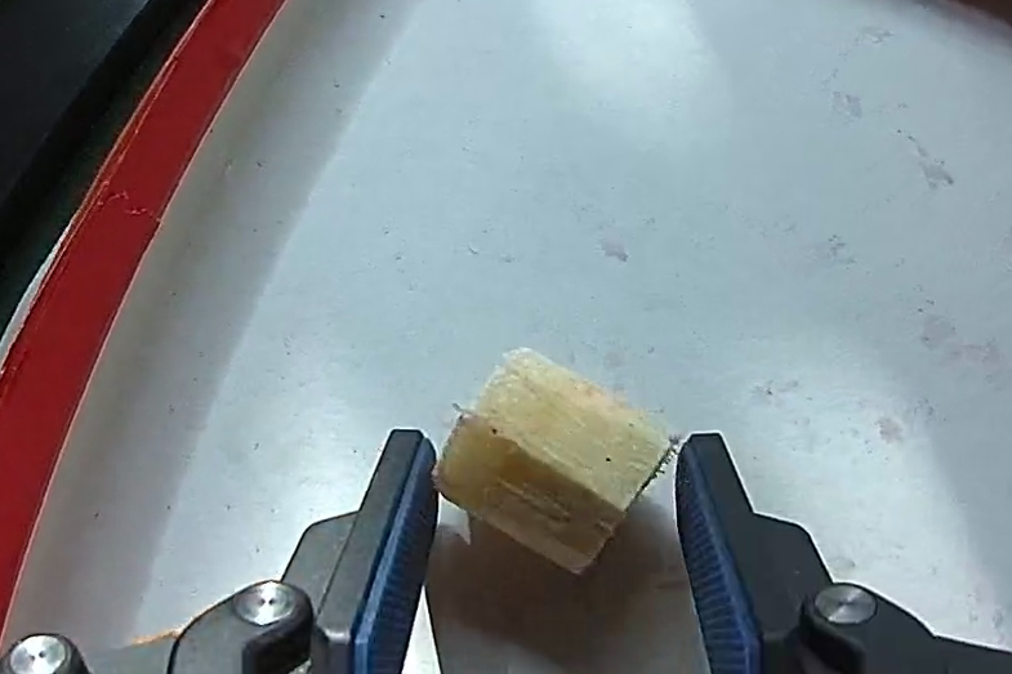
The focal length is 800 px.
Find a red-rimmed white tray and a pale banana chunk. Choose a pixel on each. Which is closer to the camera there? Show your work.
Red-rimmed white tray: at (761, 114), depth ≈ 17.4 cm
Pale banana chunk: at (547, 456), depth ≈ 10.9 cm
Depths: 10.9 < 17.4
Closer: pale banana chunk
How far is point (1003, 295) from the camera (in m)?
0.15
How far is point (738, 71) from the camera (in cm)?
18.0
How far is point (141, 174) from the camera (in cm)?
13.7
